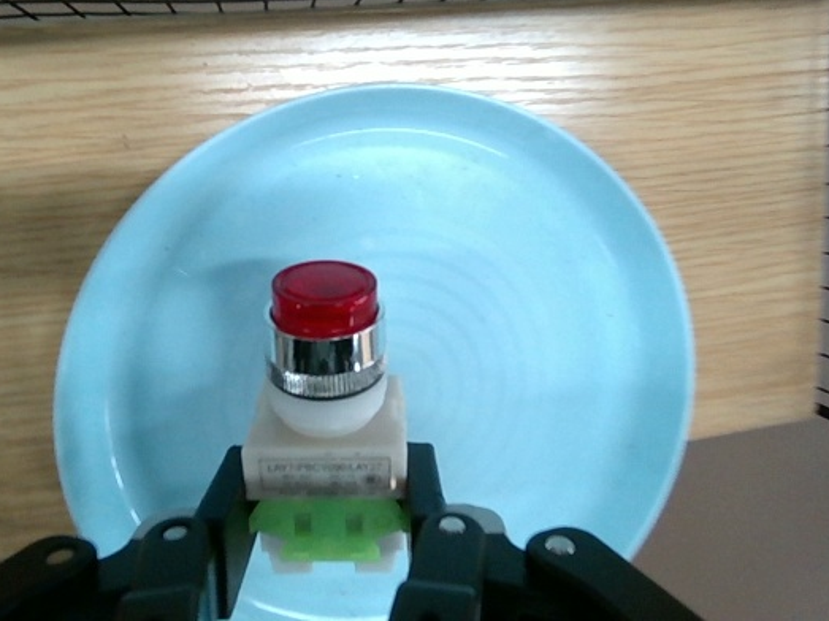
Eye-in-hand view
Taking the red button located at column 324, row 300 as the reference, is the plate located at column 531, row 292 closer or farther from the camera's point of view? farther
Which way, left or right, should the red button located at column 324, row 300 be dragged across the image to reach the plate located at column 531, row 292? right
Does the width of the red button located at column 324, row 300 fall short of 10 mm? no
